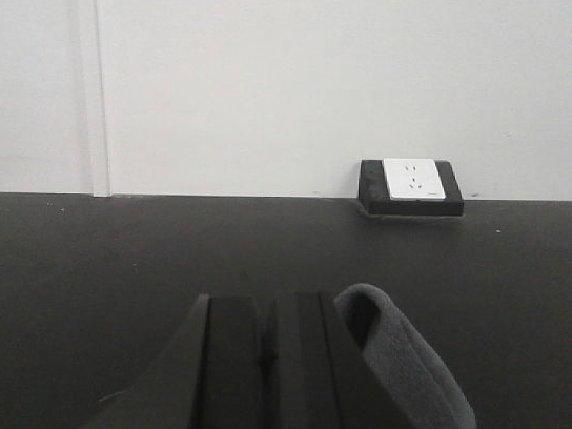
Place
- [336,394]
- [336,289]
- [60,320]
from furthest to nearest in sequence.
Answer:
[336,289], [60,320], [336,394]

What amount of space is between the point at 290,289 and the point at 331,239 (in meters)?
0.160

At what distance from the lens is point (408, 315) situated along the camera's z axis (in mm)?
524

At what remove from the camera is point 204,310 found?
10.9 centimetres

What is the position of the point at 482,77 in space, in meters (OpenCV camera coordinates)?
(0.309, -0.217, 0.834)

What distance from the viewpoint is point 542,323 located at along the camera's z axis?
52.6cm

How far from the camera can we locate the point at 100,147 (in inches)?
32.20

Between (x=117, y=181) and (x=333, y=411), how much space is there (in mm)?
820

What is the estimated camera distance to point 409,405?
0.318m

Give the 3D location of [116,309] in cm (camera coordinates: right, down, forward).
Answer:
(-16.6, 9.3, 50.5)

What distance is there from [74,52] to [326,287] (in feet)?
1.739

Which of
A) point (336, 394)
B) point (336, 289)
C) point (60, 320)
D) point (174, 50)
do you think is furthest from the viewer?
point (174, 50)

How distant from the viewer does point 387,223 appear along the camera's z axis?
771 mm

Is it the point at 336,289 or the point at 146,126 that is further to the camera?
the point at 146,126

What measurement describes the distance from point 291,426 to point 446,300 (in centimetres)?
51.3

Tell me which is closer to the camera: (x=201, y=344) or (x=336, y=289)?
(x=201, y=344)

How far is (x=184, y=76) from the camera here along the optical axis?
0.798 metres

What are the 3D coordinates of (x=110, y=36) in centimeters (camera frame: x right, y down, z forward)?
(-26.5, -27.0, 77.0)

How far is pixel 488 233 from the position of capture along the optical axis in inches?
29.54

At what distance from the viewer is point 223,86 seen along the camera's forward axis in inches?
31.84

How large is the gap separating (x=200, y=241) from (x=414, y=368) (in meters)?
0.408

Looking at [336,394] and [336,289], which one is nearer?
[336,394]

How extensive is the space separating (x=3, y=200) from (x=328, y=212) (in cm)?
50.6
